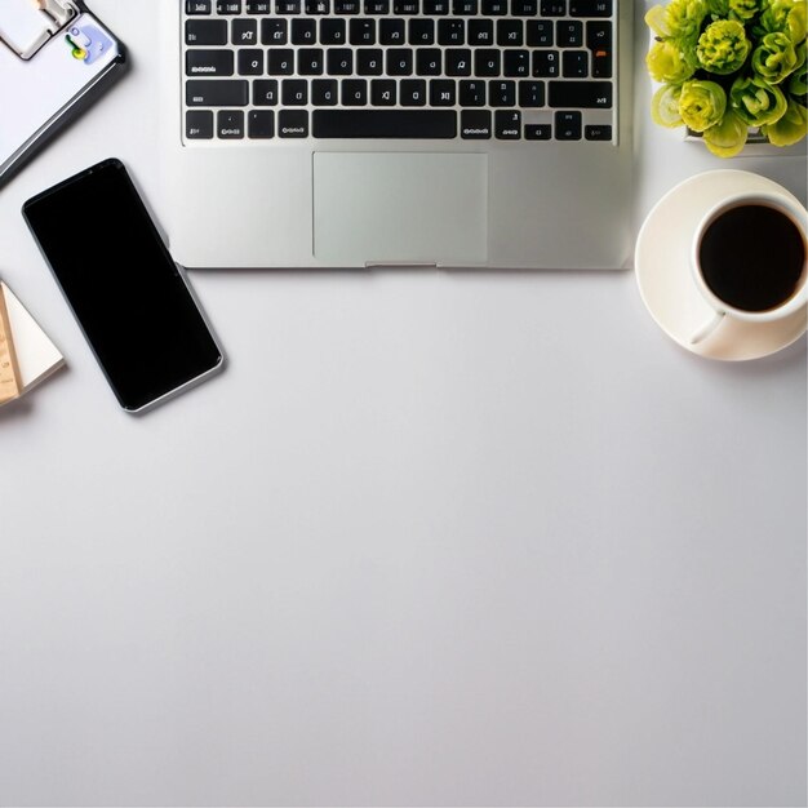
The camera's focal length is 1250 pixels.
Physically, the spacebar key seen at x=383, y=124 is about 10 centimetres in length.
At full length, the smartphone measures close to 16 centimetres.
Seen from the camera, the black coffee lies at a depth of 79 centimetres.
